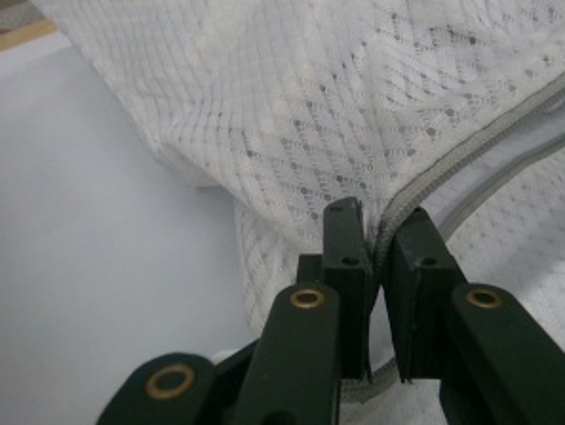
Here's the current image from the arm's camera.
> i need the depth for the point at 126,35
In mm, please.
Depth: 189 mm.
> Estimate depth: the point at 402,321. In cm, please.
7.7 cm, roughly.
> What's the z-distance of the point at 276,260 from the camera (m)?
Close to 0.133 m.
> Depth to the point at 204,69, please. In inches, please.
6.9 in.
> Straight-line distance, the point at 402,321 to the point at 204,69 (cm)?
approx 13.8 cm
